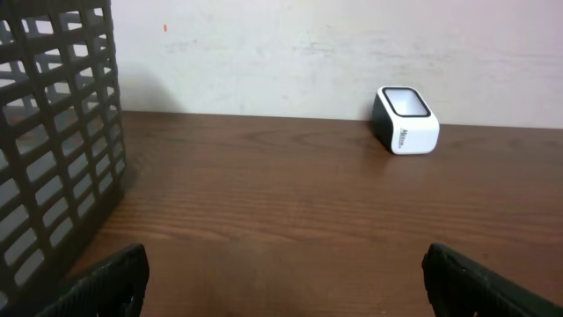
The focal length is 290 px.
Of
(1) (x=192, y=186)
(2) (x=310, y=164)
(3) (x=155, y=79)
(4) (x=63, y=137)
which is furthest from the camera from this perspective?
(3) (x=155, y=79)

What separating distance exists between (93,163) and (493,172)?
57.4 centimetres

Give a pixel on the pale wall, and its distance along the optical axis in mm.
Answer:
[281,44], 546 mm

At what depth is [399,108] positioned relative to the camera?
506mm

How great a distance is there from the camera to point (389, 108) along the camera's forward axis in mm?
498

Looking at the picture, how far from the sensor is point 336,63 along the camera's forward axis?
567 mm

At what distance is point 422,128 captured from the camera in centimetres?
48.3

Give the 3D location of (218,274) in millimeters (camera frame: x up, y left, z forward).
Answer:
(-111, 63, 275)

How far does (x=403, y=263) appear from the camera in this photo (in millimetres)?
299

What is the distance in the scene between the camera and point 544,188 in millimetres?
438

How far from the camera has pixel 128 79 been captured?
1.875 ft

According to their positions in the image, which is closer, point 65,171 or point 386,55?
point 65,171

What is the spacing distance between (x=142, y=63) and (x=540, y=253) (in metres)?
0.683

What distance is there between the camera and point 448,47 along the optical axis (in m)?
0.555

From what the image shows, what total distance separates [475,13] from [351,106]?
0.913ft

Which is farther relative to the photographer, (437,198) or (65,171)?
(437,198)

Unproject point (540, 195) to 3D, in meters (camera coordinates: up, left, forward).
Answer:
(-0.054, -0.384, 0.423)

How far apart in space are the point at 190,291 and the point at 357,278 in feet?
0.523
